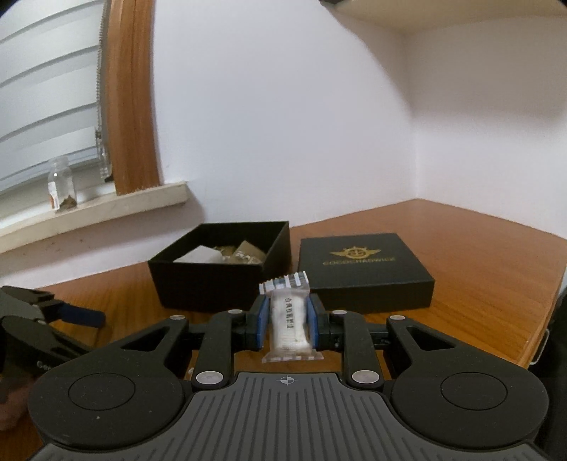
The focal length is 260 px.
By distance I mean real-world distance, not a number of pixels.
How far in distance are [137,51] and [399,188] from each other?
0.617m

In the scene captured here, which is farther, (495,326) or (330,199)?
(330,199)

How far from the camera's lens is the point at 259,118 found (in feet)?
1.368

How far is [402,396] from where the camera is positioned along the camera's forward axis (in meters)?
0.047

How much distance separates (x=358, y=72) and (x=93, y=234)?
1.928 feet

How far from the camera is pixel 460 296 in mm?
230

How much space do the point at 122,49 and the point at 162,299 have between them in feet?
1.227

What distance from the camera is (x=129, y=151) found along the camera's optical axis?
33.0 cm

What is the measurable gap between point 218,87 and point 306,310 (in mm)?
385

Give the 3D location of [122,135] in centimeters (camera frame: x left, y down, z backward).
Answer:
(24.4, -14.8, -31.8)

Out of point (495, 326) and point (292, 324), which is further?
point (495, 326)

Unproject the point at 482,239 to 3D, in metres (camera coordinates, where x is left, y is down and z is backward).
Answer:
(-0.318, 0.006, -0.350)

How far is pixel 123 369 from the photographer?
5.3 cm

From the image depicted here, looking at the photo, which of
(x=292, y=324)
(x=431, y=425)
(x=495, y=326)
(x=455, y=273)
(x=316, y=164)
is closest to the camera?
(x=431, y=425)

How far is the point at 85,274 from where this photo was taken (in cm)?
34.6

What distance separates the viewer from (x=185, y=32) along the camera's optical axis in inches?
12.40

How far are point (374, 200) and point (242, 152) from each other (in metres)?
0.316

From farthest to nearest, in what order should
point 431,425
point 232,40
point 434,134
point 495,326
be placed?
1. point 434,134
2. point 232,40
3. point 495,326
4. point 431,425

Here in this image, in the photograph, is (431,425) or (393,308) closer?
(431,425)

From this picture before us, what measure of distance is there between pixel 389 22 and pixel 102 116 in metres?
0.638

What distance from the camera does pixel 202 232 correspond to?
1.177 ft

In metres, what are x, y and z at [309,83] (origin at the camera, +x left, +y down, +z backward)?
(-0.041, -0.282, -0.437)

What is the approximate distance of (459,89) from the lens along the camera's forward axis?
439mm
